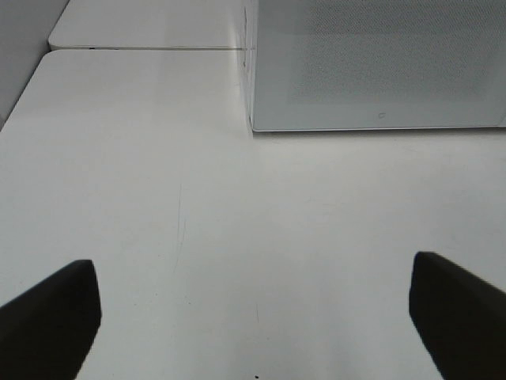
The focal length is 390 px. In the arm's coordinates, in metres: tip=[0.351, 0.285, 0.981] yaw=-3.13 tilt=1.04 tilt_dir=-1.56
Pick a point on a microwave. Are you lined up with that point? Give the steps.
Microwave: pixel (330, 65)
Where the gripper would land if lowered straight down: below the picture
Gap right in the picture ≈ 0.098 m
Gap up in the picture ≈ 0.337 m
Picture right, in the arm's axes = (cos(yaw), sin(yaw)) = (cos(-3.13), sin(-3.13)) = (-1.000, -0.012)
Picture up, in the arm's axes = (-sin(yaw), cos(yaw)) = (0.012, -1.000)
Move = gap right * picture right + gap up * picture up = 0.098 * (-1.000, -0.012) + 0.337 * (0.012, -1.000) = (-0.094, -0.338) m
Target = tip + move = (0.351, 0.285) + (-0.094, -0.338) = (0.257, -0.053) m
Length of the move = sqrt((-0.094)^2 + (-0.338)^2) = 0.351 m
Lined up (within 0.02 m)? 0.351 >= 0.02, so no
